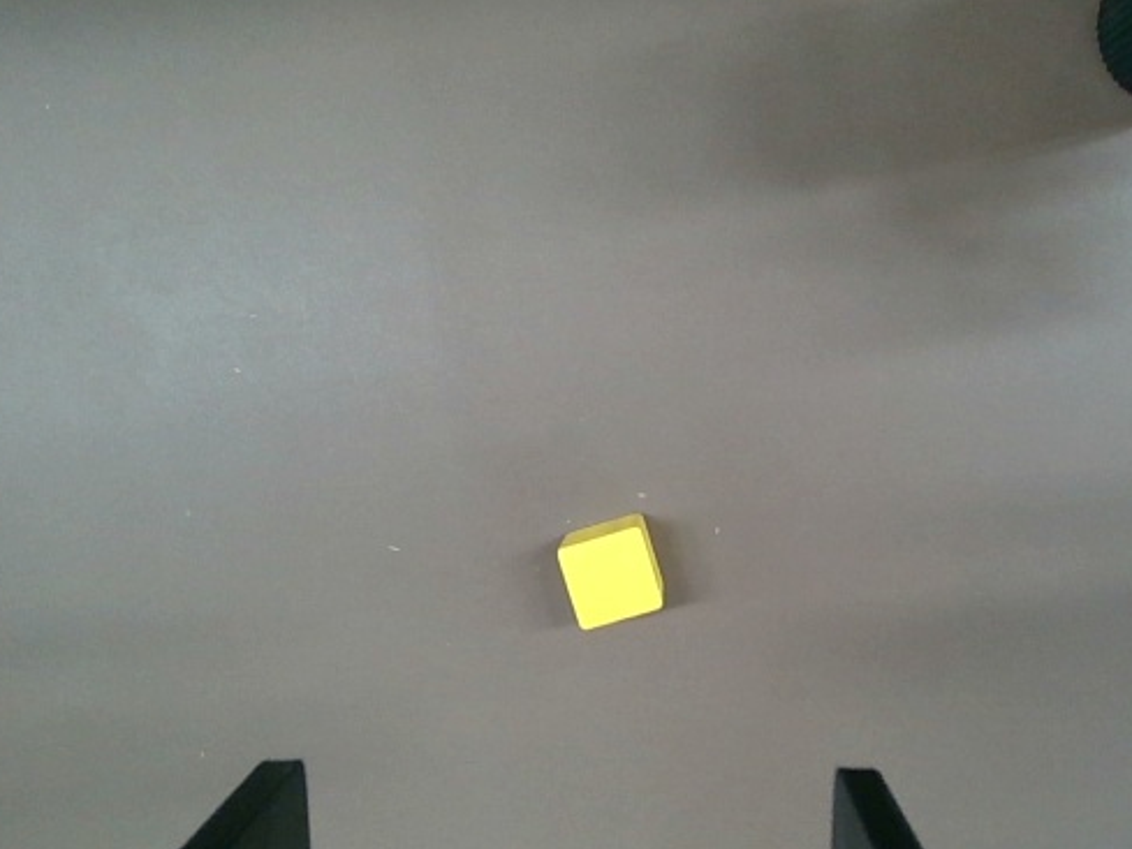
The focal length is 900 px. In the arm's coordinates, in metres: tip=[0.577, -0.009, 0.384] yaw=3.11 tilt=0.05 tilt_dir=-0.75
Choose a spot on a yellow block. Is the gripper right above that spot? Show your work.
Yellow block: pixel (609, 563)
Going straight down, the gripper lands at: (636, 516)
Gap right in the image ≈ -0.014 m
Gap up in the image ≈ -0.023 m
Image right, in the arm's axes = (cos(yaw), sin(yaw)) = (cos(3.11), sin(3.11)) = (-1.000, 0.032)
Image up, in the arm's axes = (-sin(yaw), cos(yaw)) = (-0.032, -1.000)
Move = gap right · image right + gap up · image up = -0.014 · (-1.000, 0.032) + (-0.023) · (-0.032, -1.000) = (0.015, 0.023) m
Target = tip + move = (0.577, -0.009) + (0.015, 0.023) = (0.592, 0.014) m
Length of the move = √(0.015² + 0.023²) = 0.027 m
Lined up (within 0.02 m)? 0.027 ≥ 0.02, so no
